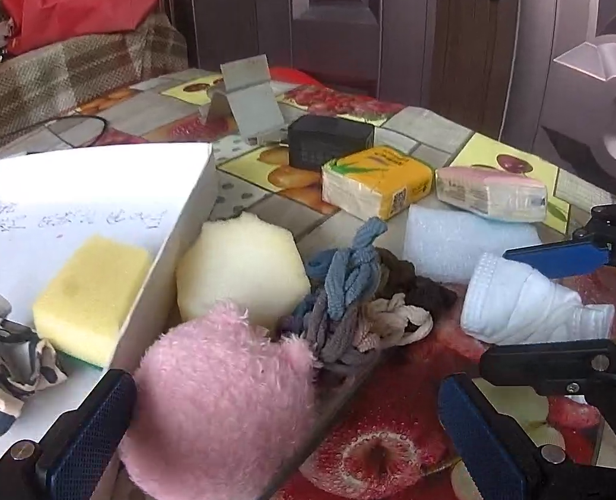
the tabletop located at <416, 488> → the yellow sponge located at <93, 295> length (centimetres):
15.1
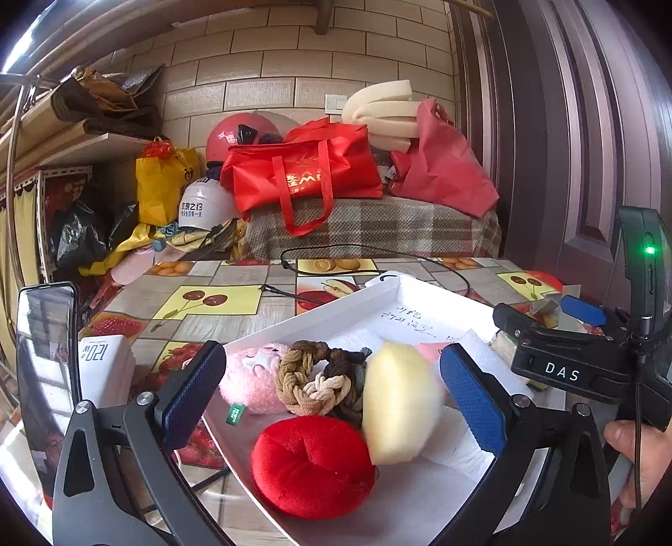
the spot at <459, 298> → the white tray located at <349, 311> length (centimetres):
14.0
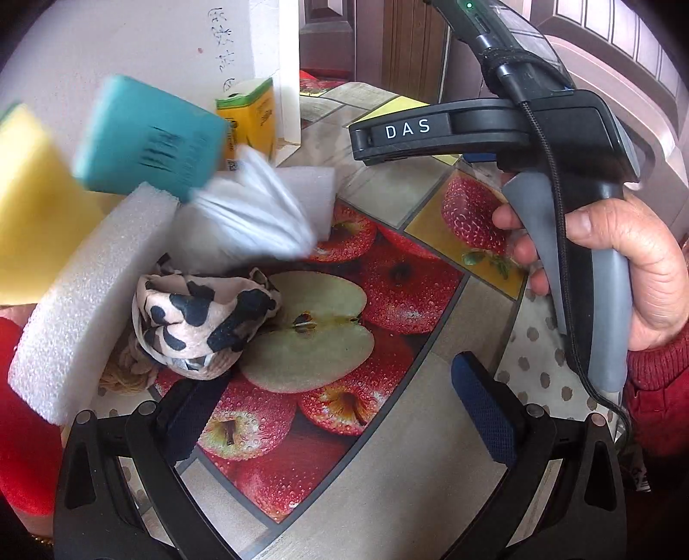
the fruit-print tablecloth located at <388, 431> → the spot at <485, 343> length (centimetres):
6.4
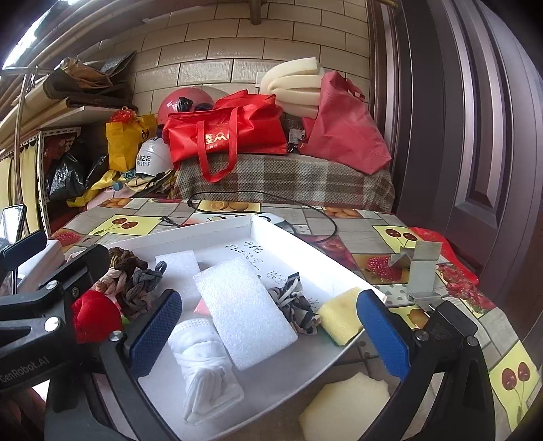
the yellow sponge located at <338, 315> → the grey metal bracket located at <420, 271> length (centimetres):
17.3
